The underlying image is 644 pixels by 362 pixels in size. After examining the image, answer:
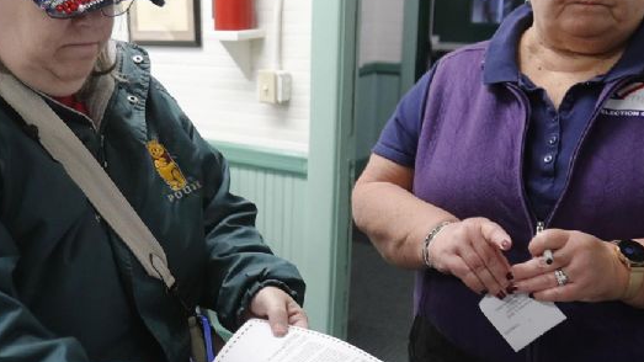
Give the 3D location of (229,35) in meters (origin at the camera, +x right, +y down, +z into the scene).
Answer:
(-0.36, -0.57, 2.79)

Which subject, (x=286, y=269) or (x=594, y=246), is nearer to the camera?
(x=594, y=246)

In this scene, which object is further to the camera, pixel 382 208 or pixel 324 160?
pixel 324 160

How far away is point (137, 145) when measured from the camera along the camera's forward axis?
1110mm

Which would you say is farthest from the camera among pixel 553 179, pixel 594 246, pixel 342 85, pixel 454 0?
pixel 454 0

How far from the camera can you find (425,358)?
1.28 m

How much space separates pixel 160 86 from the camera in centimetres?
129

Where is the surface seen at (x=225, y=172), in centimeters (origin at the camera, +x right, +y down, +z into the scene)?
(-18, -1, 134)

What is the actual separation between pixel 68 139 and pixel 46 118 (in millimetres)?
40

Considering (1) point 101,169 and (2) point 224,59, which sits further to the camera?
(2) point 224,59

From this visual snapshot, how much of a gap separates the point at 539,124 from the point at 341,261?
181 centimetres

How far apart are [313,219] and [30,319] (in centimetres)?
209

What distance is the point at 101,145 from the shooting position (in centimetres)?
107

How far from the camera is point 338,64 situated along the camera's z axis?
2.67 metres

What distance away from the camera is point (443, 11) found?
5315 millimetres

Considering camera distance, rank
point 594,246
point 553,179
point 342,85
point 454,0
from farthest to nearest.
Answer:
point 454,0 > point 342,85 > point 553,179 > point 594,246

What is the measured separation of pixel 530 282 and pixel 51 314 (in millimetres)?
678

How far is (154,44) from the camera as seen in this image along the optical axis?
3.28m

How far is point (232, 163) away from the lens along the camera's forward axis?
10.2 feet

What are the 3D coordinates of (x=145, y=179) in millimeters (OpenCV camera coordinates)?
(-273, 0, 1102)

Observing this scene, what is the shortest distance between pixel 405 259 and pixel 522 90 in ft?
1.18

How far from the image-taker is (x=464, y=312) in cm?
119

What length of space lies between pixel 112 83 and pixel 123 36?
93.6 inches
